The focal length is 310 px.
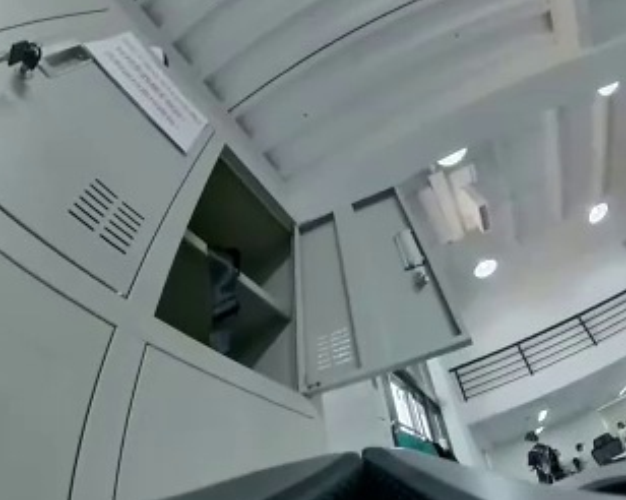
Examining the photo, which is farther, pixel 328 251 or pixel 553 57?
pixel 553 57

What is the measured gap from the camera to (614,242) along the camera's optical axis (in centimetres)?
458.1

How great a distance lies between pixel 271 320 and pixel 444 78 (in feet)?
5.109

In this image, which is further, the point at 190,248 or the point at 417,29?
the point at 417,29

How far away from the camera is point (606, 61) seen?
1.048 m

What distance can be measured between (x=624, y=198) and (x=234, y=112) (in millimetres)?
7701

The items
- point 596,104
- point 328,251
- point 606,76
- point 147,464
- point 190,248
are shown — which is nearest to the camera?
point 147,464

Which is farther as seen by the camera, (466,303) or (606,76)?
(466,303)

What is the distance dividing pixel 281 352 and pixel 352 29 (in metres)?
1.471

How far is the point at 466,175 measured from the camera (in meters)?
4.328

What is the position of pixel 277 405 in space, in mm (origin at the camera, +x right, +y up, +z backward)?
(-48, -189, -348)

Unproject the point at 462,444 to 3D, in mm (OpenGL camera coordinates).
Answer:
(2385, -3161, -3998)

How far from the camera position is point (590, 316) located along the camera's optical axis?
443.9cm

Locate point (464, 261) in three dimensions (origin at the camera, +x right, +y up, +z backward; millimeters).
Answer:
(2922, -165, -5497)

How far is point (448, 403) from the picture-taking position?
4.477 meters

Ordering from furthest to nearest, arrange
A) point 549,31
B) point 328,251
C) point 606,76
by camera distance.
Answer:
point 549,31 > point 606,76 > point 328,251

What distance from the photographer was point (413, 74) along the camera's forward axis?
1445 millimetres

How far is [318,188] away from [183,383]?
1409 mm

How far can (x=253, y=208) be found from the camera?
686 mm

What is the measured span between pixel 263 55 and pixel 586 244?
6831 millimetres

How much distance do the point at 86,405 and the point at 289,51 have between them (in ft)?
5.246

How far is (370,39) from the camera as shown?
4.417 ft

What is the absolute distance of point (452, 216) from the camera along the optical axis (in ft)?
15.881
